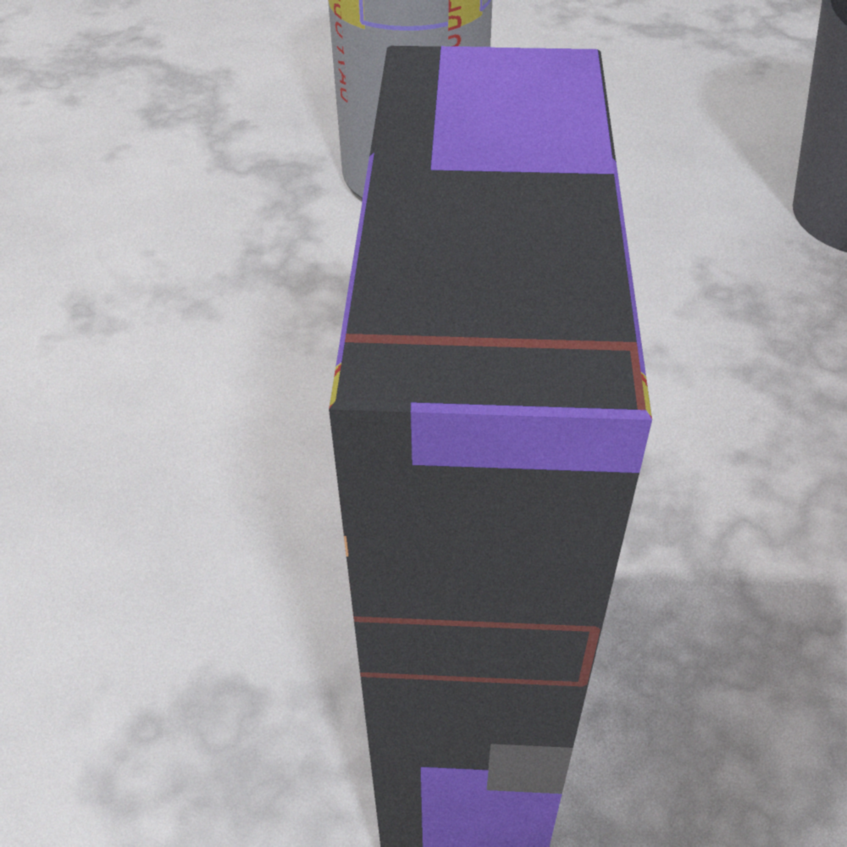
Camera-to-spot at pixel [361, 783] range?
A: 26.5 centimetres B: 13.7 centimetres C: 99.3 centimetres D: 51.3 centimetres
A
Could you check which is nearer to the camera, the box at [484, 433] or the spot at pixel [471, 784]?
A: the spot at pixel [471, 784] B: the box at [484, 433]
B
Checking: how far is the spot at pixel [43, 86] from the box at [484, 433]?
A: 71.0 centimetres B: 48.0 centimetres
B
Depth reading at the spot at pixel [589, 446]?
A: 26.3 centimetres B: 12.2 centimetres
B
